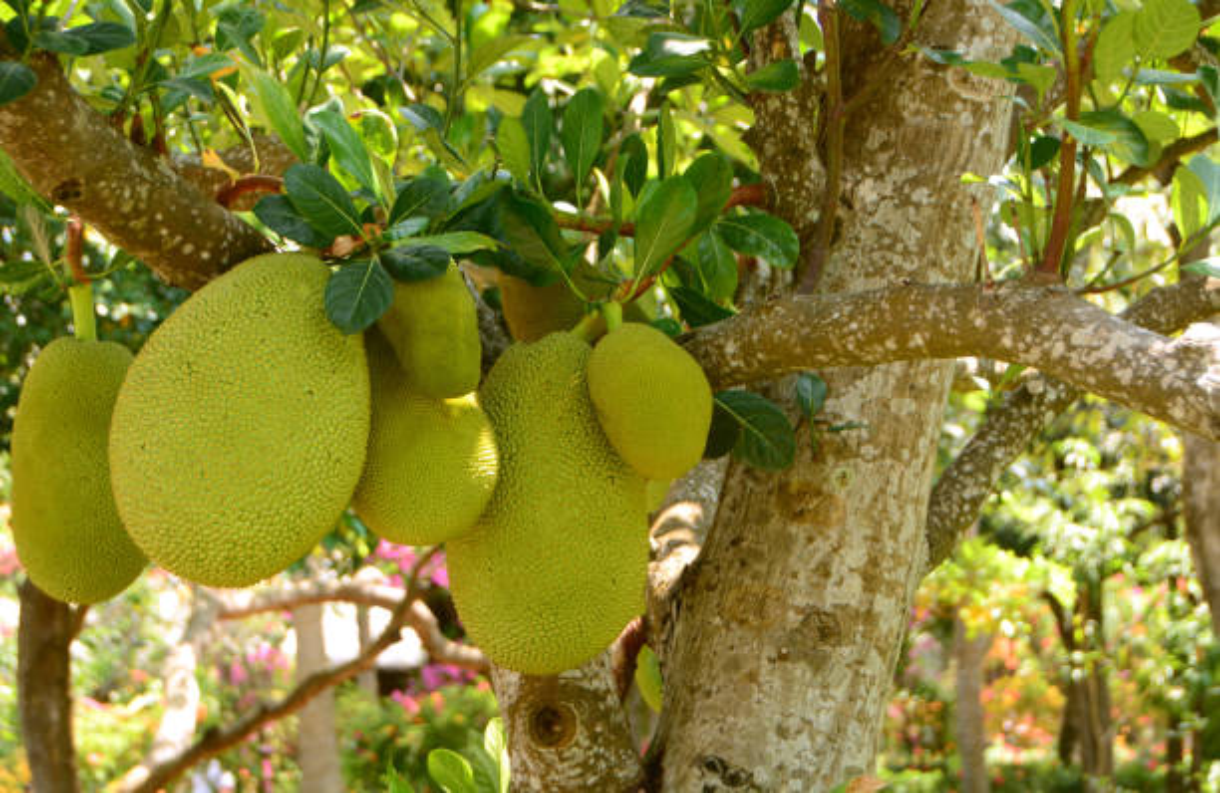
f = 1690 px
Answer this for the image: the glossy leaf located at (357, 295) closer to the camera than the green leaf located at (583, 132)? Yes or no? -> yes
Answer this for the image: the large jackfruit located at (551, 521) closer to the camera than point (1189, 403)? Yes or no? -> no
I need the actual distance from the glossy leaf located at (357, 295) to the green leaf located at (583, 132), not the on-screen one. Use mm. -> They're about 438 mm apart.
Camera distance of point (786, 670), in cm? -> Depth: 217.0 cm.
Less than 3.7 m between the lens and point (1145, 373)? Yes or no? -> yes
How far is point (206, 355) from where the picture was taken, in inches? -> Estimated at 71.4 in.
